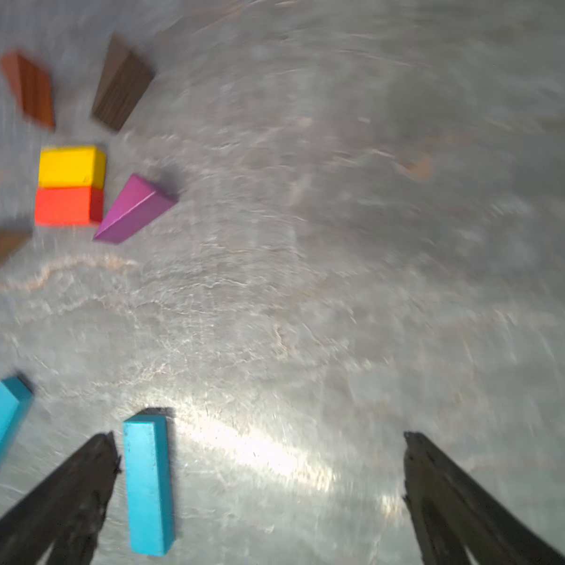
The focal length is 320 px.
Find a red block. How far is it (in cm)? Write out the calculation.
Pixel: (65, 206)
Endpoints: (35, 207), (103, 205)
Size in the image = √((103 - 35)² + (207 - 205)²) = 68 px
Physical size ≈ 6.1 cm
Distance from the camera = focal length × physical size / size in the image = 320 × 6.1 / 68 = 28.7 cm
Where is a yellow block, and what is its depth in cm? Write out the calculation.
Pixel: (71, 167)
Endpoints: (71, 187), (72, 147)
Size in the image = √((72 - 71)² + (187 - 147)²) = 40 px
Physical size ≈ 3.2 cm
Distance from the camera = focal length × physical size / size in the image = 320 × 3.2 / 40 = 25.6 cm
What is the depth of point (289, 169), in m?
0.229
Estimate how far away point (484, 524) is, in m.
0.063
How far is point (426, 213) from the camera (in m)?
0.203
